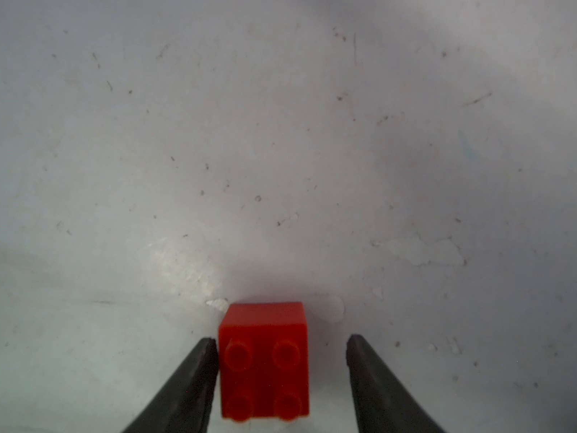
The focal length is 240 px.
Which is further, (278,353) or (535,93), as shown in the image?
(535,93)

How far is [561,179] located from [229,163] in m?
0.141

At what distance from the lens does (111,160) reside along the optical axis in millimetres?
98

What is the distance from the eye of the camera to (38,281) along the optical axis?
9.9 cm

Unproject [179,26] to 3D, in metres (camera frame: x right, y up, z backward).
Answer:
(-0.045, 0.073, -0.098)

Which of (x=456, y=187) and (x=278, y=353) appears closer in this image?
(x=278, y=353)

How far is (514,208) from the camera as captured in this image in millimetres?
107

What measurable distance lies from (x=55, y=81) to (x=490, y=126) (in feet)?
0.601

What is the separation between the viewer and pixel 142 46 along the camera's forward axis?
97 mm

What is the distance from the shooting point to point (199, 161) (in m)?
0.100

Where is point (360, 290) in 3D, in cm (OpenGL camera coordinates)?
(3.0, -2.9, -10.6)

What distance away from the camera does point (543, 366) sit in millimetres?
111

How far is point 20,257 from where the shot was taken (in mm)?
98

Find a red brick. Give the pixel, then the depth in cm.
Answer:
[263,359], 8.3 cm

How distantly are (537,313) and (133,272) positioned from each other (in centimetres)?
17.3

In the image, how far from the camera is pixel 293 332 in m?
0.084

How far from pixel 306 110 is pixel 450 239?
0.080 metres
